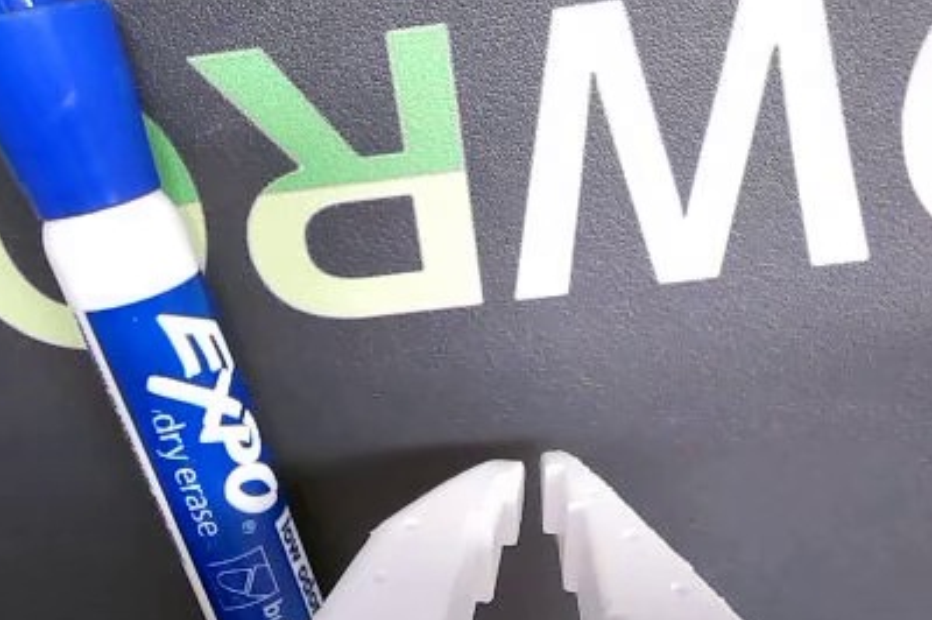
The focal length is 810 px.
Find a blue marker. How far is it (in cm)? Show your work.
Location: (150, 320)
Opposite edges: (88, 337), (206, 283)
Size in pixels = sqrt((206 - 88)^2 + (337 - 283)^2) = 130 px
Physical size: about 1.6 cm
Depth = focal length * physical size / size in pixels = 810 * 1.6 / 130 = 10.0 cm
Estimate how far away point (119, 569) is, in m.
0.141
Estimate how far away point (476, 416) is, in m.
0.127
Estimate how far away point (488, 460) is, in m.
0.131
